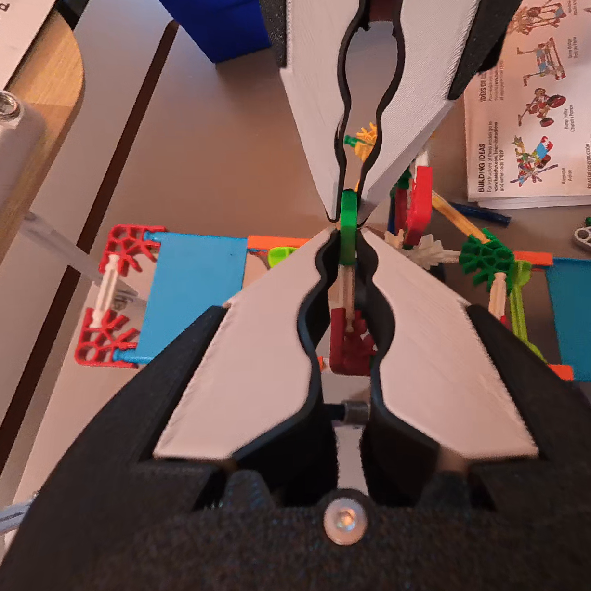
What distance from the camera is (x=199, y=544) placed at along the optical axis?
0.054 meters

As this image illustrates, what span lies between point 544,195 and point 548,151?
0.033 meters

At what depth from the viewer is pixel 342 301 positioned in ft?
0.470

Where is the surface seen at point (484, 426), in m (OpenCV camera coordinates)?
(0.033, 0.022, 0.064)

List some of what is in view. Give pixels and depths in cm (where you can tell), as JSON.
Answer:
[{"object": "white rod", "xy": [345, 289]}, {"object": "upright green connector", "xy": [349, 224], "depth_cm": 14.3}, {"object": "dark red connector", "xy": [350, 345], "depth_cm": 14.4}]

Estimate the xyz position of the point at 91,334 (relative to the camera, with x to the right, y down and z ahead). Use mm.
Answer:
(-81, 15, 179)

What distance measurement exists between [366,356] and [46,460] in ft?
0.928

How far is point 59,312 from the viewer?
375 mm

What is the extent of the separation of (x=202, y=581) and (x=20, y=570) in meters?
0.026

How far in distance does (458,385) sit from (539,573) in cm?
3.2

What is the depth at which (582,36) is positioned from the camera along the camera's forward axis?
0.240 meters

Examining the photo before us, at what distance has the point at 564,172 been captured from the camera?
22.1 centimetres

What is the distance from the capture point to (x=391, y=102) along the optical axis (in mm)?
133

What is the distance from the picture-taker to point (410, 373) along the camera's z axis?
7.5 cm

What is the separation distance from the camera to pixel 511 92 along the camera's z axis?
255mm
